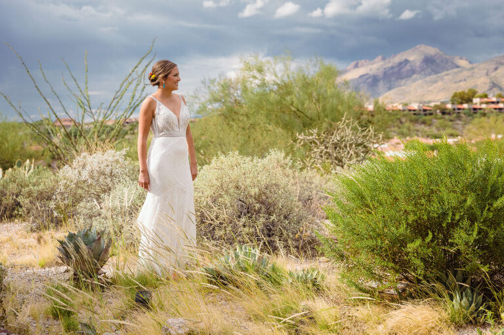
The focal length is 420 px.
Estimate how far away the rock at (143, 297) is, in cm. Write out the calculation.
Endpoints: (144, 289), (144, 306)
True size ≈ 12.7 cm
Apparent size = 306 - 289 = 17 px
Distance = focal length · true size / apparent size = 420 · 12.7 / 17 = 313.8 cm
